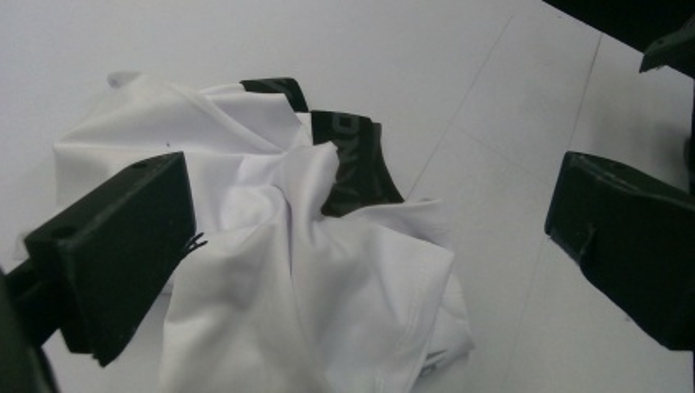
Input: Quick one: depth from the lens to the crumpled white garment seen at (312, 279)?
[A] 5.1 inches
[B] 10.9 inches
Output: [A]
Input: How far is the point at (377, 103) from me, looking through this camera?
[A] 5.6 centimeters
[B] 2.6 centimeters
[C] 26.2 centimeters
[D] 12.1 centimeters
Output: [C]
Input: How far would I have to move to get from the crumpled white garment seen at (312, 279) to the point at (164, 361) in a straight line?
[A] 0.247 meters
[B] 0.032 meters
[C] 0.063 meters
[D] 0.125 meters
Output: [C]
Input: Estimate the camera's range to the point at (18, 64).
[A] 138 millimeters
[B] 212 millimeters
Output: [B]
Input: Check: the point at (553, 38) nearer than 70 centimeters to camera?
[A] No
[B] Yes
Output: [B]
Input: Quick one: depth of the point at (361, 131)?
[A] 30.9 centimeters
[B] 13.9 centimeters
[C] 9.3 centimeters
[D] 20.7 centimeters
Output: [D]
